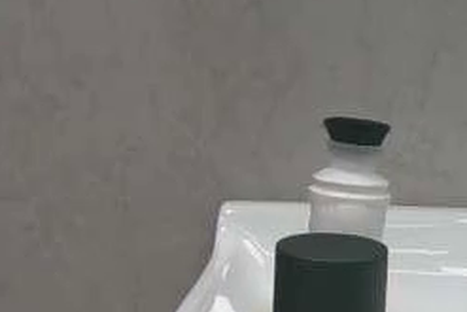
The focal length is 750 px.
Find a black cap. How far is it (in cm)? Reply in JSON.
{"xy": [329, 275], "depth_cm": 21.3}
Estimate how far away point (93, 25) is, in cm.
55.1
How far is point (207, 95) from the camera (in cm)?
55.8
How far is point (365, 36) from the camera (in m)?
0.539
